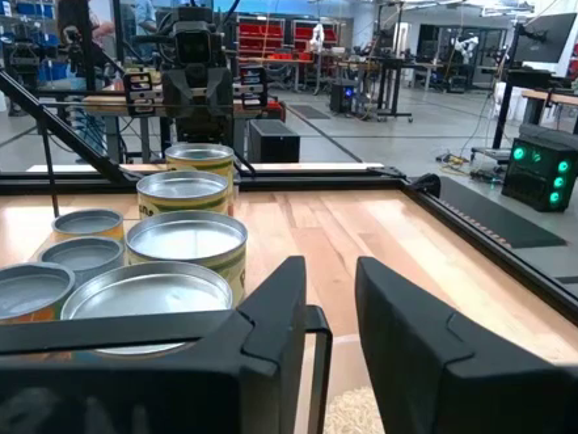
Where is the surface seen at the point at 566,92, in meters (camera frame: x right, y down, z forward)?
(1.917, -0.858, 2.855)

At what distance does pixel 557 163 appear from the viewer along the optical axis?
123.85 inches

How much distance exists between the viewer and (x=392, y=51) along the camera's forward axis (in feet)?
15.375

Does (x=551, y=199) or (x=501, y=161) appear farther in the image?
(x=501, y=161)

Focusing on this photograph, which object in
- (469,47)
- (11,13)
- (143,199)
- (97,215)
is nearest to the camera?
(143,199)

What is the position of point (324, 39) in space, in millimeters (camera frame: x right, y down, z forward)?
(391, -1950, 4623)

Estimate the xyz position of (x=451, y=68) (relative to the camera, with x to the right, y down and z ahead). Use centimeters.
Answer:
(185.9, -169.3, 477.1)

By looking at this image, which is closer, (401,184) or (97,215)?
(97,215)

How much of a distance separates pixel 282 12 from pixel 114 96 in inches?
125.03

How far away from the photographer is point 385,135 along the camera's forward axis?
14.208 ft

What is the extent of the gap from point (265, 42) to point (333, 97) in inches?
39.56

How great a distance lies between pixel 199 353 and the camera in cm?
6.1

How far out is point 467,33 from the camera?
4604 mm

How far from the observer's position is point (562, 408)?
3.8cm

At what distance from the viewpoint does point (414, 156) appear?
370.9 cm

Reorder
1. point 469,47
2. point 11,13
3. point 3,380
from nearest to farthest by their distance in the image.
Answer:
point 3,380, point 11,13, point 469,47

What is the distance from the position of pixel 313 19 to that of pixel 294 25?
0.228 metres

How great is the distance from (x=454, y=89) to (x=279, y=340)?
541.9 cm

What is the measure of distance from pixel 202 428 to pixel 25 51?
2508 mm

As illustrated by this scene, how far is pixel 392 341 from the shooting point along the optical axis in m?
0.081

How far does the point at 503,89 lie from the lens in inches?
143.72

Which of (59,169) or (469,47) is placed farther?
(469,47)

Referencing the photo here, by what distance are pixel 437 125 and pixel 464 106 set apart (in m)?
0.525
